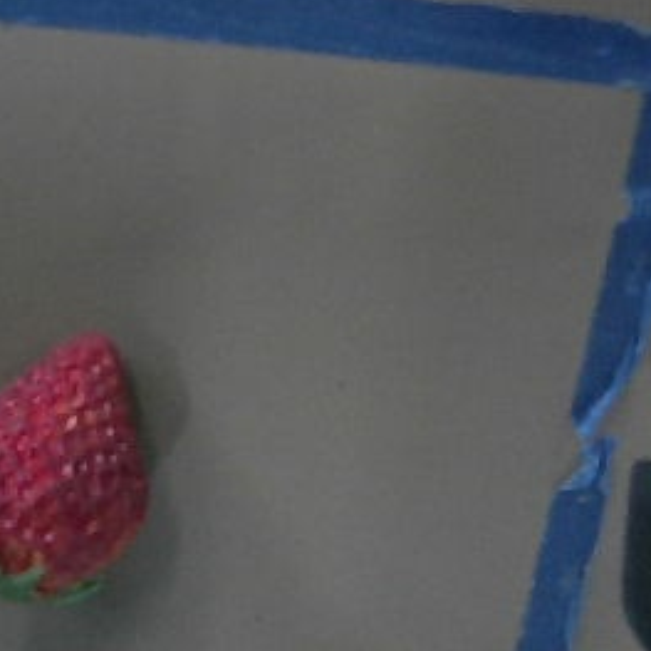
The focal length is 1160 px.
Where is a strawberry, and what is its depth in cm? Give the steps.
Position in the image: (40, 483)
Edge pixels: (17, 379), (63, 599)
Apparent size = sqrt((63 - 17)**2 + (599 - 379)**2) = 225 px
Real size ~ 3.4 cm
Depth = focal length * real size / apparent size = 1160 * 3.4 / 225 = 17.5 cm
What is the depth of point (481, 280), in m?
0.182
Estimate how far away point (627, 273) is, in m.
0.183
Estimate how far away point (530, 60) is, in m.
0.172
